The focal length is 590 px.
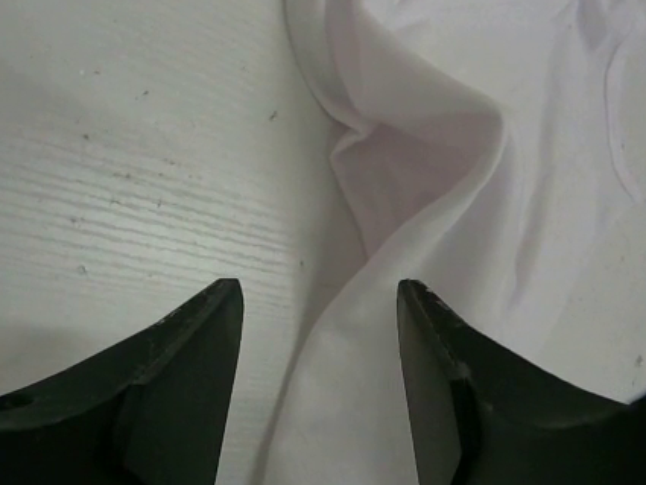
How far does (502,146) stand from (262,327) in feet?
0.39

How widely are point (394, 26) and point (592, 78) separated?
0.20 meters

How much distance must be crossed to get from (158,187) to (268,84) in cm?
6.8

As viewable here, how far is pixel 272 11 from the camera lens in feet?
0.84

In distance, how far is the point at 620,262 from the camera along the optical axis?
1.377 feet

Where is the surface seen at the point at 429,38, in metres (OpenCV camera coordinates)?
(0.058, -0.110, 0.316)

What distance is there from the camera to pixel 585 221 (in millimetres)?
397

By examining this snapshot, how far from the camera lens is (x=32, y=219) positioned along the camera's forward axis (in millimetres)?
193

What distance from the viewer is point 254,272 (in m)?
0.24

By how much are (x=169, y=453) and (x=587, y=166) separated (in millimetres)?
385

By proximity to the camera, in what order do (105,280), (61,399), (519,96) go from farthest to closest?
(519,96), (105,280), (61,399)

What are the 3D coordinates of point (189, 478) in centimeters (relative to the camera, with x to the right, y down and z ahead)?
(-2.3, 4.1, 10.5)

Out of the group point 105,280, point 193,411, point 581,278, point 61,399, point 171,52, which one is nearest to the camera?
point 61,399

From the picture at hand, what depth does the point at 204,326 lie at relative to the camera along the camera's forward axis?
4.54 inches

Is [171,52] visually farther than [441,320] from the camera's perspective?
Yes

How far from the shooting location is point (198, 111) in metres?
0.23

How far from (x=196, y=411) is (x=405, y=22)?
9.96 inches

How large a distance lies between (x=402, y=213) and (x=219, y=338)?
0.16 meters

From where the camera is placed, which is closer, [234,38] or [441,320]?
[441,320]

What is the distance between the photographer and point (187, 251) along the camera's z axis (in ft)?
0.73

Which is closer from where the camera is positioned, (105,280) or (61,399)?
(61,399)

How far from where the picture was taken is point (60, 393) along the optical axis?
8.0 cm

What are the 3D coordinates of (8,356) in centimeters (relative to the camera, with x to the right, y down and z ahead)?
(-9.8, 3.5, 18.6)
